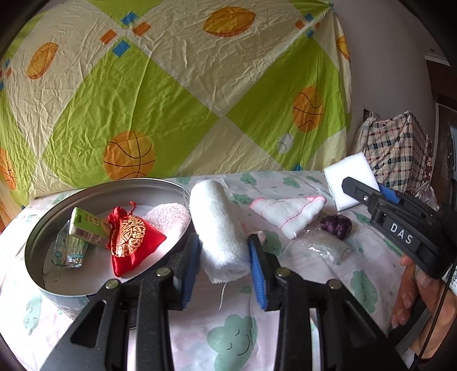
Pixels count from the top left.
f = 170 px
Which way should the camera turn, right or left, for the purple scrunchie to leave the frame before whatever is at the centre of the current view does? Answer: Left
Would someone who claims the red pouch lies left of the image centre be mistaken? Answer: No
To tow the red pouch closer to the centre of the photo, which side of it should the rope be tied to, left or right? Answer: Right
